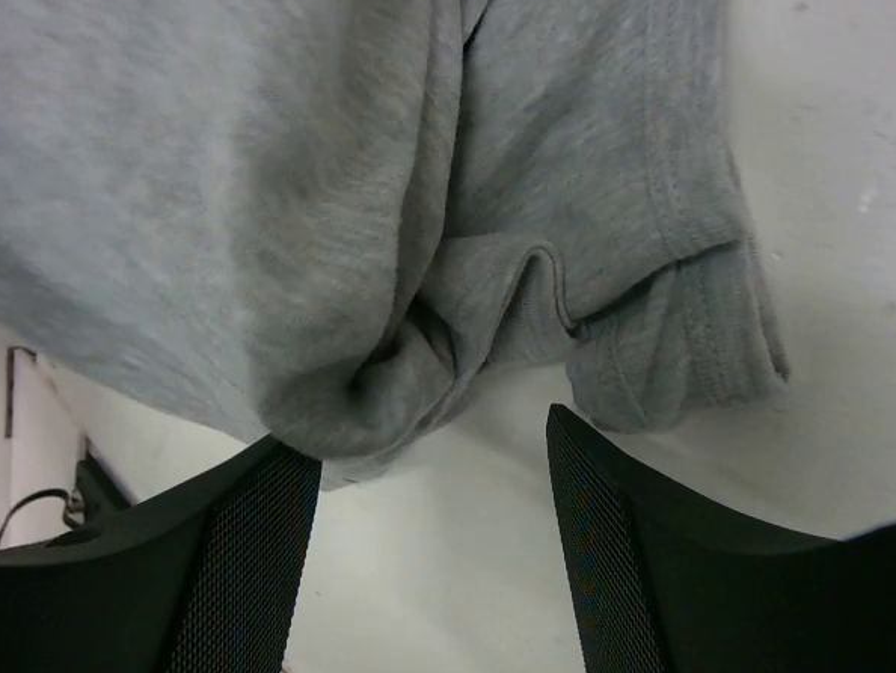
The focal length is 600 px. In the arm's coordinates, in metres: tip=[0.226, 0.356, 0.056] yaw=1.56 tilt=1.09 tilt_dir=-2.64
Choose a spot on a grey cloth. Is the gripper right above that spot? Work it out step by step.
Grey cloth: pixel (281, 205)
Going straight down, the gripper lands at: (433, 420)
Offset right in the picture ≈ 0.007 m, ignoring height (the point only appears left of the landing spot because of the viewpoint)
Offset up in the picture ≈ 0.045 m
Picture right, in the arm's axes = (cos(yaw), sin(yaw)) = (cos(1.56), sin(1.56)) = (0.011, 1.000)
Picture up, in the arm's axes = (-sin(yaw), cos(yaw)) = (-1.000, 0.011)
Move = offset right × picture right + offset up × picture up = 0.007 × (0.011, 1.000) + 0.045 × (-1.000, 0.011) = (-0.045, 0.007) m
Goal = tip + move = (0.226, 0.356) + (-0.045, 0.007) = (0.181, 0.363) m
Distance to move = √((-0.045)² + 0.007²) = 0.046 m
Lined up (within 0.02 m)? 0.046 ≥ 0.02, so no
